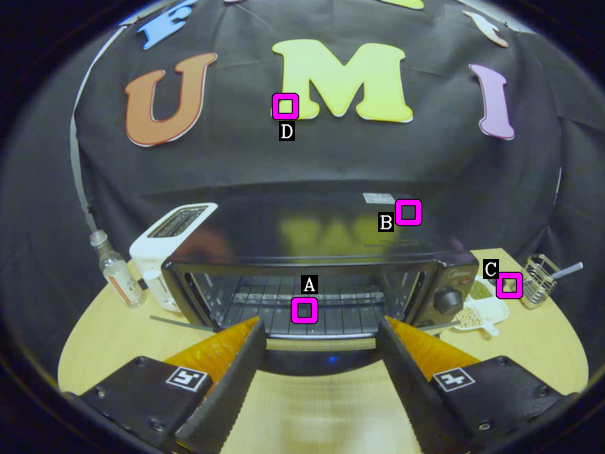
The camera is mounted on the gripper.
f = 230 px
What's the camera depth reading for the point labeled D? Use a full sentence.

The camera is separated from the point labeled D by 46.4 centimetres.

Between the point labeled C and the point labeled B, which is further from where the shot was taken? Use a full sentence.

Comparing how far the point labeled B and the point labeled C are from the camera, the farther is the point labeled C.

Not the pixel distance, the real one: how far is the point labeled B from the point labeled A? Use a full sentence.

A string stretched from the point labeled B to the point labeled A would measure 23.2 centimetres.

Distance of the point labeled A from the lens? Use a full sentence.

The estimated depth of the point labeled A from the camera is 33.2 centimetres.

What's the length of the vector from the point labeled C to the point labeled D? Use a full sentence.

From the point labeled C to the point labeled D it is 73.3 centimetres.

